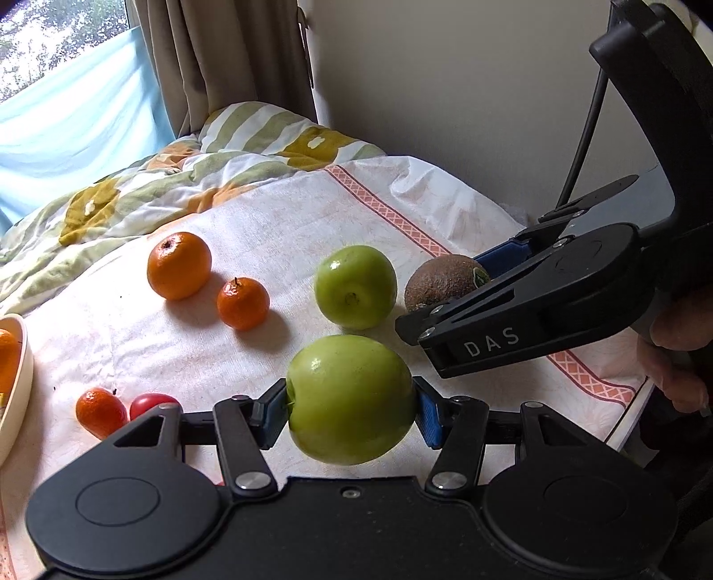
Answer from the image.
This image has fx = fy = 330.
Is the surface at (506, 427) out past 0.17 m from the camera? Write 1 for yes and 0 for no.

0

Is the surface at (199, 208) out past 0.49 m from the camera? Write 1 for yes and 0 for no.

1

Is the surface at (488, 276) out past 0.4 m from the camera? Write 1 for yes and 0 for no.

0

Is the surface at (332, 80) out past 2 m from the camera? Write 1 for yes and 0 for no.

0

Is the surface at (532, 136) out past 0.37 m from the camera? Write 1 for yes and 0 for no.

1

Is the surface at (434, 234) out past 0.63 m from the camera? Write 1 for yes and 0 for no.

0

